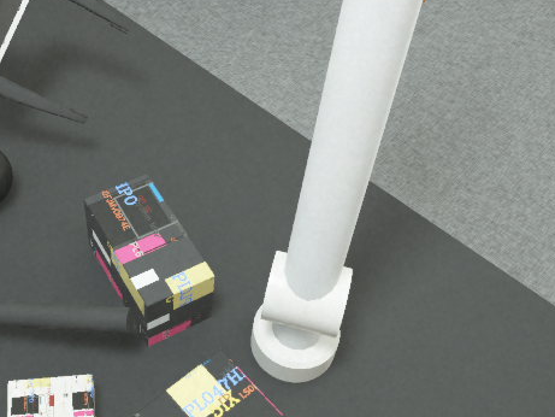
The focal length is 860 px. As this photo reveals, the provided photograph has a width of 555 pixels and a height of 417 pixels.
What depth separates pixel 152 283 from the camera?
2.367 feet

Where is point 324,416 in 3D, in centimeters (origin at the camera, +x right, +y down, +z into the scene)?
(4.1, 18.0, 74.8)

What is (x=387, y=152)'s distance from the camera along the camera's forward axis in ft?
6.811

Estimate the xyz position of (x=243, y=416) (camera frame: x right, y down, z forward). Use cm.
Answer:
(-2.1, 12.7, 52.2)

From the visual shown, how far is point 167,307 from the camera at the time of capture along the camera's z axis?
0.731 meters

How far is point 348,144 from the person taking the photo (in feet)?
1.851

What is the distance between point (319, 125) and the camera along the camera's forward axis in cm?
57.3

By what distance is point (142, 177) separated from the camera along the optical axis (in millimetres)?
788

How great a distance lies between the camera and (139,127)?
3.026 ft

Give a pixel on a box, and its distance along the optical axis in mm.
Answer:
(149,258), 736 mm

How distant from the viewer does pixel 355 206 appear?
614mm
